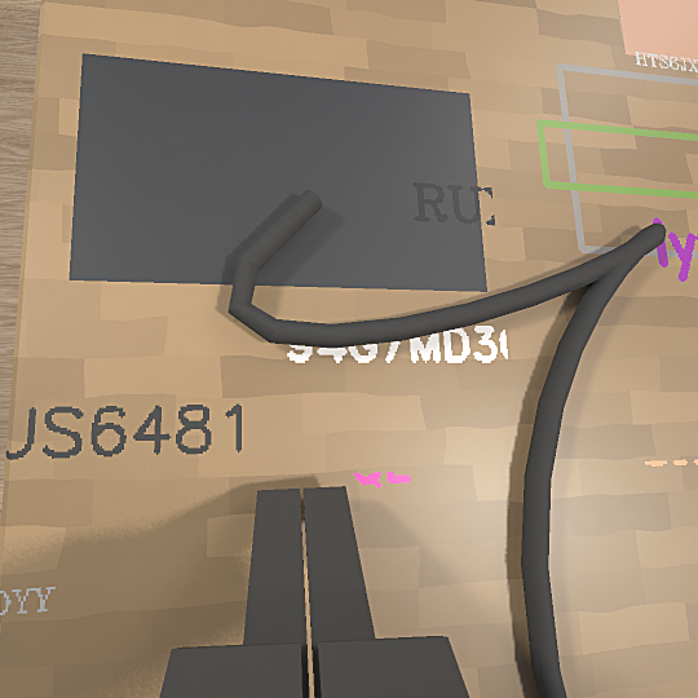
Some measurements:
Prompt: Next target the spot at pixel (498, 512): what gripper-frame move gets the fingertips there?
Response: right: 5.6 cm, down: 1.1 cm and forward: 0.8 cm

Prompt: In the wrist camera's image, what's the vertical gap between the spot at pixel (385, 270) and the gripper's pointing direction?
Response: up: 5.2 cm

Prompt: how much distance between gripper fingers and the spot at pixel (658, 477)
Response: roughly 11.1 cm

Prompt: The spot at pixel (385, 270): left or right of the hand?
Response: right

Prompt: Would the spot at pixel (385, 270) remain out ahead of the end effector after it moves 9.5 cm forward? Answer yes or no.
Response: no

